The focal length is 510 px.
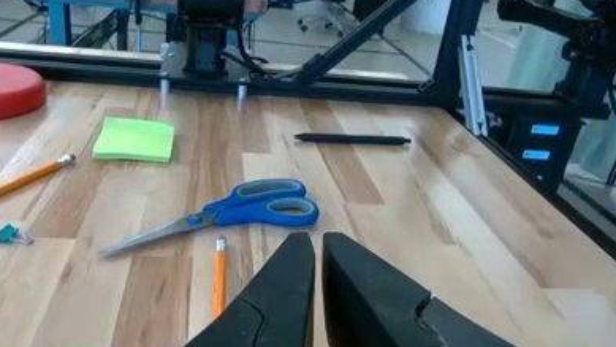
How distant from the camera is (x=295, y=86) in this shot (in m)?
0.756

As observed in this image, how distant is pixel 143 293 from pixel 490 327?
0.234m

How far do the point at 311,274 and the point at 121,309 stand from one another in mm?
272

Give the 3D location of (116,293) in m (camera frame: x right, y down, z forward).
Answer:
(-0.126, 0.079, 0.331)

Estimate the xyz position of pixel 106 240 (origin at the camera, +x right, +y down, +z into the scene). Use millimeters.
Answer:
(-153, 50, 381)

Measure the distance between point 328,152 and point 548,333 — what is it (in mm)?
302

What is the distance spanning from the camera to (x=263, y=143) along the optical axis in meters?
0.590

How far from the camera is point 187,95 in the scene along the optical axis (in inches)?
27.48

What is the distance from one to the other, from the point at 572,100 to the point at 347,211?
54.4 cm

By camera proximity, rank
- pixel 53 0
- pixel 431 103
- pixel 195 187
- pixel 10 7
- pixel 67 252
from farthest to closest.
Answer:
1. pixel 10 7
2. pixel 53 0
3. pixel 431 103
4. pixel 195 187
5. pixel 67 252

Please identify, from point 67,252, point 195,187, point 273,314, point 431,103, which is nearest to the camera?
point 273,314

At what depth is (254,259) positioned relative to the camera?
38.7 centimetres

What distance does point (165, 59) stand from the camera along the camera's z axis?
0.738 m

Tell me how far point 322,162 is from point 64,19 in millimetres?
1428

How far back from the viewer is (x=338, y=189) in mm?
510

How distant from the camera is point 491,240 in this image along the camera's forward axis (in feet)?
1.507

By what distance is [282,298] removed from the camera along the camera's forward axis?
0.073 m

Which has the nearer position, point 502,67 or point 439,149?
point 439,149

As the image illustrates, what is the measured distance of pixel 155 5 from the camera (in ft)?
5.117

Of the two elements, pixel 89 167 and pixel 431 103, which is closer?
pixel 89 167

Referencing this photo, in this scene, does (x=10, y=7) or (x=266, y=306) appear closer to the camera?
(x=266, y=306)

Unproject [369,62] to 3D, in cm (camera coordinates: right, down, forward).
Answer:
(49.2, -89.5, 417.0)

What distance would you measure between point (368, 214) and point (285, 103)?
0.979 ft
